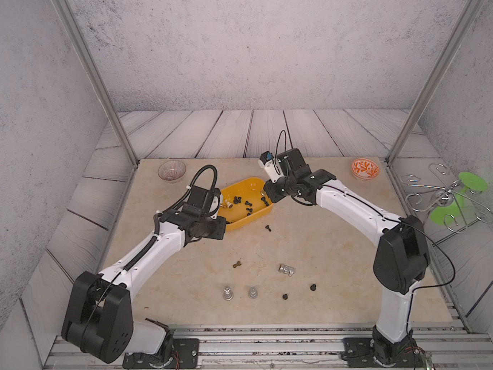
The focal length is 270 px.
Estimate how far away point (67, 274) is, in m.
0.816
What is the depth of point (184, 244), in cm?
60.4
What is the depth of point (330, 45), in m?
0.894
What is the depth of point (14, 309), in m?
0.632
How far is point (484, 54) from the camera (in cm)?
77.2
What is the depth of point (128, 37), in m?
0.872
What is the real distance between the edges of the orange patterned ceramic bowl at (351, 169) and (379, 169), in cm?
11.3
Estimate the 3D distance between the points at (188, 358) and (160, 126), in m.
0.838
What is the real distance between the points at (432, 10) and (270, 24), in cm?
48.3
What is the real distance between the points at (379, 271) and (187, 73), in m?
0.854
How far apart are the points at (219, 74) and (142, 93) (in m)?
0.308
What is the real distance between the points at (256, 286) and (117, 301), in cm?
53.5
